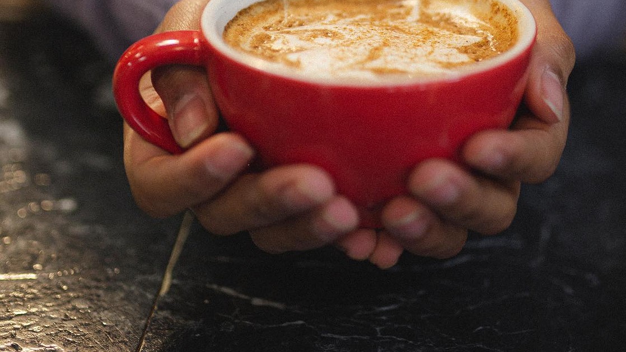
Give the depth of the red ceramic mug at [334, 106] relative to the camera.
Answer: Approximately 0.293m.
